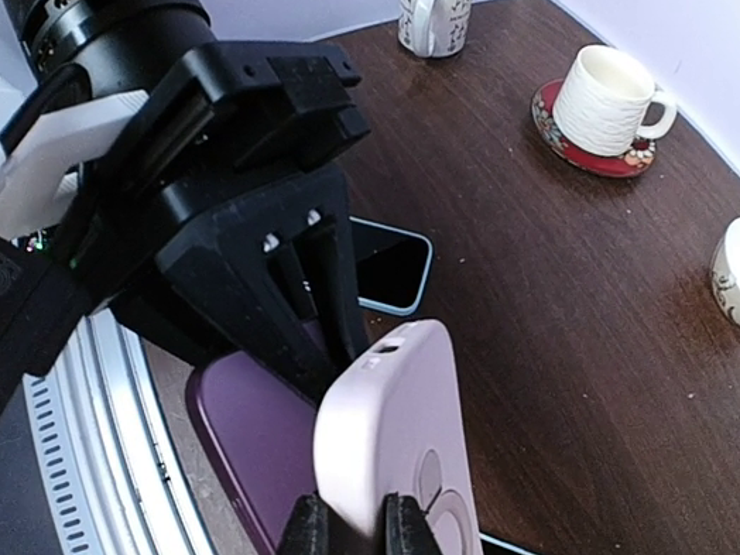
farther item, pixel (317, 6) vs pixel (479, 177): Pixel (317, 6).
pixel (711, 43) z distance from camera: 0.464 m.
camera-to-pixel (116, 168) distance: 0.101 m.
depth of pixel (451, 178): 0.466 m.
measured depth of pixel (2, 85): 0.274 m.
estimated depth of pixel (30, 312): 0.068 m.
